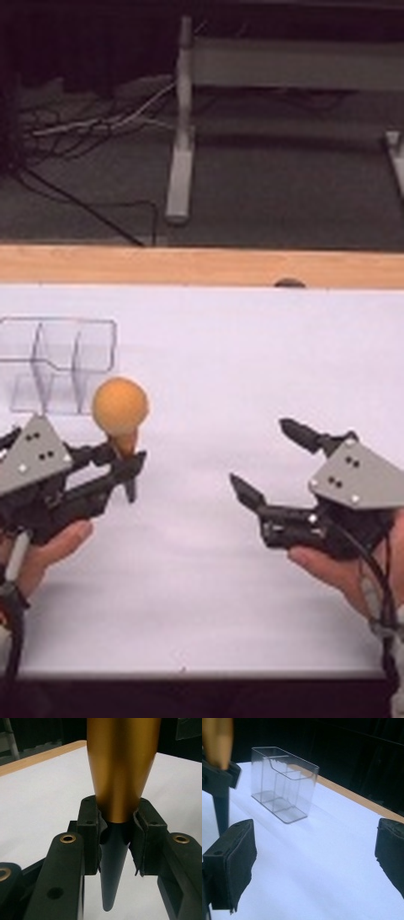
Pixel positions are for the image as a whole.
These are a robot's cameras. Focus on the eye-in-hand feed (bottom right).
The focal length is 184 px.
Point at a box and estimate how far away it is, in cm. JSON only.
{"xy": [284, 783], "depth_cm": 29.9}
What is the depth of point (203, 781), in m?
0.16
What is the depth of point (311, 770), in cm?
32.8
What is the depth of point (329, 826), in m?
0.35
